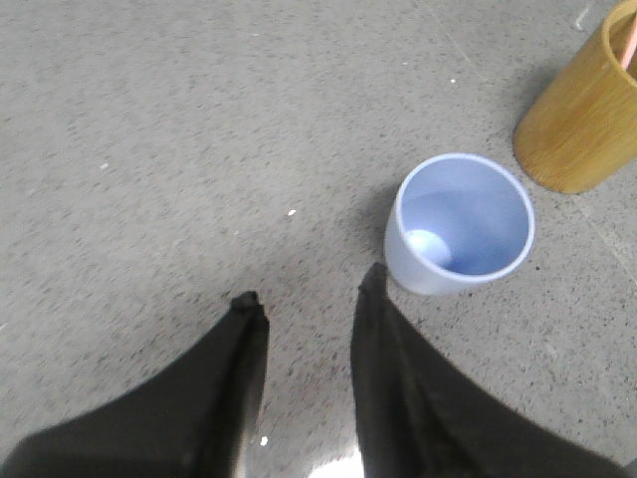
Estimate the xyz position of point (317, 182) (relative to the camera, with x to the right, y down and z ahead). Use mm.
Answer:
(-2, -28, 397)

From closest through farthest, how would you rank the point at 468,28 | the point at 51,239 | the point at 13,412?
the point at 13,412
the point at 51,239
the point at 468,28

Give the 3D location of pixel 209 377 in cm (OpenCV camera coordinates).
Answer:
(-1.8, 2.6, 7.9)

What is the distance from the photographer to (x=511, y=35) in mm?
457

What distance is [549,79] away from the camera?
0.44m

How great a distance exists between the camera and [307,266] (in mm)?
373

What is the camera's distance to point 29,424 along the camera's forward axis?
327mm

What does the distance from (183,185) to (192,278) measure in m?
0.08

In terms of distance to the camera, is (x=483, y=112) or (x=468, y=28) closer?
(x=483, y=112)

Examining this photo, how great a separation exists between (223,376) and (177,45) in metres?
0.41

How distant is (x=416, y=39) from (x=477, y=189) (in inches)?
8.05

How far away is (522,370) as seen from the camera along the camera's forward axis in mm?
353

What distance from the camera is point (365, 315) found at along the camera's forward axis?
115mm

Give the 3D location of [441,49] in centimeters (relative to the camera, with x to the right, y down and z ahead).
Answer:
(11.1, -15.3, 44.8)

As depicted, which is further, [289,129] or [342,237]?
[289,129]

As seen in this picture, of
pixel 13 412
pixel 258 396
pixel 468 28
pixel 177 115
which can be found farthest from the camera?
pixel 468 28

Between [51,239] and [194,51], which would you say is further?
[194,51]

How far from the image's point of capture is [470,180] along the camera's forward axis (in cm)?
30.6

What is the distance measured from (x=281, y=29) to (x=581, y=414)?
393 millimetres

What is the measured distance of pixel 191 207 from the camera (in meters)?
0.39

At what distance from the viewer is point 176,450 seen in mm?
58

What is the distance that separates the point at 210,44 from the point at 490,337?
339 mm

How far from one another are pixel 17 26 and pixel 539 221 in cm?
47.9
